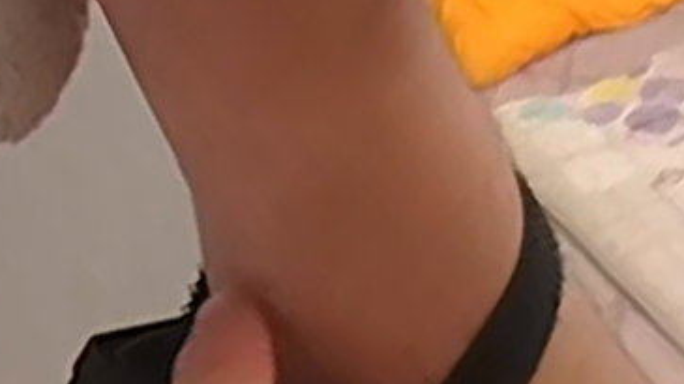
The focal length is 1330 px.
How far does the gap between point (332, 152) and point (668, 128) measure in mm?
1771

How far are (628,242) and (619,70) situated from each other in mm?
486

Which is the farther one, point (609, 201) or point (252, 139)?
point (609, 201)

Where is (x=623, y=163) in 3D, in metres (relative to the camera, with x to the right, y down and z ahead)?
(0.382, -0.039, 1.781)

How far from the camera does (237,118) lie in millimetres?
213

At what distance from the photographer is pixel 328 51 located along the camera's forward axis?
0.204m

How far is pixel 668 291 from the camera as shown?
1634 millimetres

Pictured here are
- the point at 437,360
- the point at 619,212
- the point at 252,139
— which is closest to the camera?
the point at 252,139

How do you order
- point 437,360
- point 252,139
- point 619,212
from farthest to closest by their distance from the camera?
point 619,212, point 437,360, point 252,139

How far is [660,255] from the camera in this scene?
1.691 m

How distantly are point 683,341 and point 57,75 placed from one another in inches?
56.43

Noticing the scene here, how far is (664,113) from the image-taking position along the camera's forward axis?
195.2cm

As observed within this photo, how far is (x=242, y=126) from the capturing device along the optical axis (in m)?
0.213

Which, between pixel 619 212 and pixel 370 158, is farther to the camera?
pixel 619 212

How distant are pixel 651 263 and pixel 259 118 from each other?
5.004 ft

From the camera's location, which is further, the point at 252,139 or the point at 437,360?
the point at 437,360

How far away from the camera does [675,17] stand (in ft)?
6.756

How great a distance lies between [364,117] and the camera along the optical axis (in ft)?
0.709

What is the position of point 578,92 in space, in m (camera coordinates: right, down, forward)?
(0.367, -0.156, 2.050)

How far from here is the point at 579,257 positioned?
1709 millimetres

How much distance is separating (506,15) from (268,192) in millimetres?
1994

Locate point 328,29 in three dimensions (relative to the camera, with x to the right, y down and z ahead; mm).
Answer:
(-2, -24, 201)
